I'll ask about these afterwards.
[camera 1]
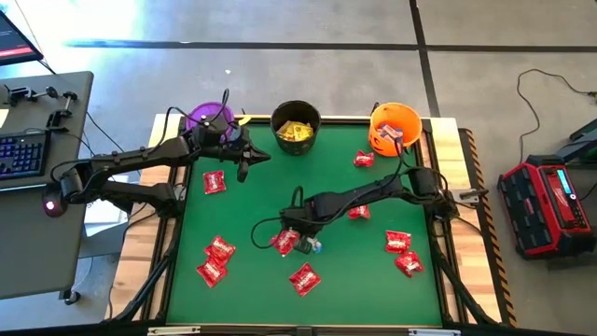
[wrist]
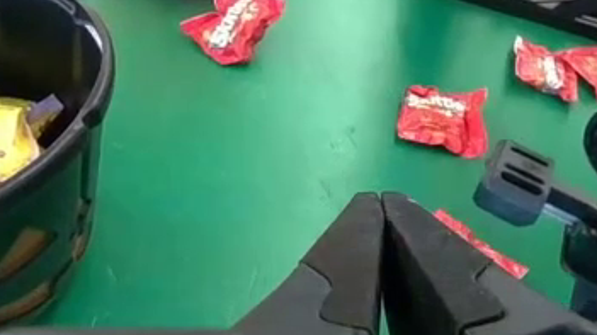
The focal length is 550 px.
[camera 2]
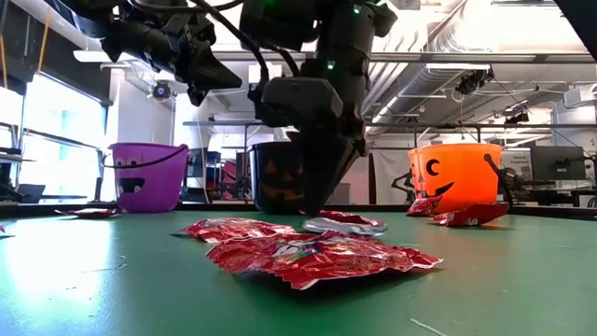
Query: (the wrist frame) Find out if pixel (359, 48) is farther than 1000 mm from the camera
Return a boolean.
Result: false
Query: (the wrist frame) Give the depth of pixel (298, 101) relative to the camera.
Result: ~448 mm
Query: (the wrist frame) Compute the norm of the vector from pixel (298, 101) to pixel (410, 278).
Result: ~375 mm
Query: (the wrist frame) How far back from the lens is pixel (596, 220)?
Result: ~280 mm
